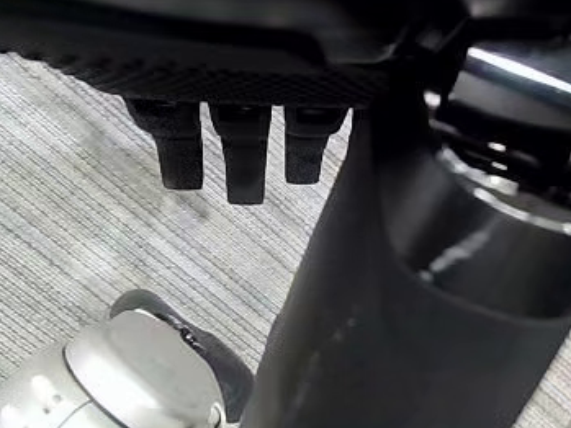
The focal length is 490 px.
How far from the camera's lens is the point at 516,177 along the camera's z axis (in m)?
0.063

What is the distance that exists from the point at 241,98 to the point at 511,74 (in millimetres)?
45

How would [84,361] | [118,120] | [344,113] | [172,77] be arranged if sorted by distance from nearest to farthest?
[172,77] < [344,113] < [84,361] < [118,120]

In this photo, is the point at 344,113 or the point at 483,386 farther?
the point at 344,113

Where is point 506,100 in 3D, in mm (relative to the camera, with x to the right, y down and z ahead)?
(29, -15, 64)

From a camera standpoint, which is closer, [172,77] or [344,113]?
[172,77]

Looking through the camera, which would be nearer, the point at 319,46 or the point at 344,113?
the point at 319,46

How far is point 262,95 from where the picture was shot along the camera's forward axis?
85mm

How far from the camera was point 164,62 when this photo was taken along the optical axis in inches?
2.88

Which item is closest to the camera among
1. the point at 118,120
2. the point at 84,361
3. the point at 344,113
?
the point at 344,113

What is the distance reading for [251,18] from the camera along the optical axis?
6.2 cm

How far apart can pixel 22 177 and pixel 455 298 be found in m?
0.557

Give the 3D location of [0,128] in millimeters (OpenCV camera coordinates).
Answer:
(-294, -90, 529)

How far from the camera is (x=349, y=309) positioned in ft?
0.241

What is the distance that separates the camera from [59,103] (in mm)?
538

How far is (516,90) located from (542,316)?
29 mm

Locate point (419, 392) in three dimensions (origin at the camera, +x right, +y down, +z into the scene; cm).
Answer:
(1.9, 2.5, 6.9)

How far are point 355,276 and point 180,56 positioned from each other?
4.0 cm

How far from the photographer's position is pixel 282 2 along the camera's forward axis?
5.9cm

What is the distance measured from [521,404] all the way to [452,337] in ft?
0.051

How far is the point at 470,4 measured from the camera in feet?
0.190

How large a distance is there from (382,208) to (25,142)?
1.807 ft

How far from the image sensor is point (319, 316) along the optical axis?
80 mm
